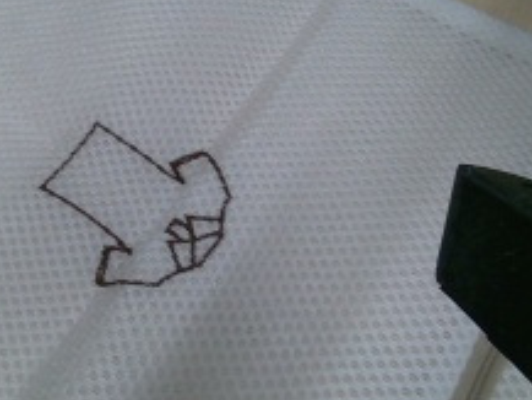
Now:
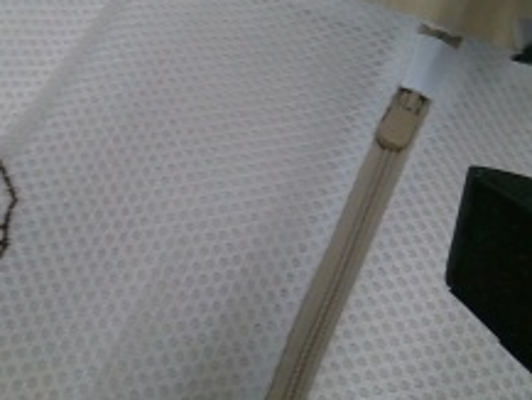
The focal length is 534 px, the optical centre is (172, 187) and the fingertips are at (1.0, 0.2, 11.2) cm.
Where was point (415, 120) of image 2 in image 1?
out of view
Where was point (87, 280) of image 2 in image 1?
[294, 274]
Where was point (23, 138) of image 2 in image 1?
[234, 143]
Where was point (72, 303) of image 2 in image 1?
[281, 292]
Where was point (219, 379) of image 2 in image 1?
[404, 389]
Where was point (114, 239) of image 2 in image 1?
[316, 240]
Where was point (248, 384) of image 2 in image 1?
[430, 398]
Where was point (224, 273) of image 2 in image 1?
[415, 282]
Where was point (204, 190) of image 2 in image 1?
[397, 205]
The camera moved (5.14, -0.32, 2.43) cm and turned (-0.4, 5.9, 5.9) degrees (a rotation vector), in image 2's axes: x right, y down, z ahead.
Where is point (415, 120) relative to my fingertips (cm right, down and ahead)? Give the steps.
Match in image 1: out of view, so can't triangulate
Estimated depth ≈ 19.1 cm
Right of the camera = (x - centre x) × depth / focal length = (415 - 172) × 19.1 / 534 = 8.7 cm
Down from the camera = (y - centre y) × depth / focal length = (120 - 187) × 19.1 / 534 = -2.4 cm
From the fingertips = (right, down, depth) - fingertips = (8.7, -2.4, 19.1) - (1.0, 0.2, 11.2) = (7.7, -2.6, 7.9) cm
Would closing now pinch that exact spot? no
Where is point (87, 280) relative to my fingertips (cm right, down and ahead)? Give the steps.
Match in image 1: (294, 274)
Lens distortion: small
With the camera's turn undone = (294, 274) rotated by (0.4, -5.9, -5.9) degrees = (245, 259)
Shift in x = 245 - 87 = 158 px
Pixels from centre = 245 - 172 = 73 px
Depth = (focal length × move right - pixels from centre × move ahead) / shift = (534 × 5.14 - 73 × 2.43) / 158 = (2744.76 - 177.39) / 158 = 2567.37 / 158 = 16.2 cm
Right of the camera = (x - centre x) × depth / focal length = (87 - 172) × 16.2 / 534 = -2.6 cm
Down from the camera = (y - centre y) × depth / focal length = (280 - 187) × 16.2 / 534 = 2.8 cm
From the fingertips = (right, down, depth) - fingertips = (-2.6, 2.8, 16.2) - (1.0, 0.2, 11.2) = (-3.6, 2.6, 5.0) cm
Would closing now pinch that exact spot? no
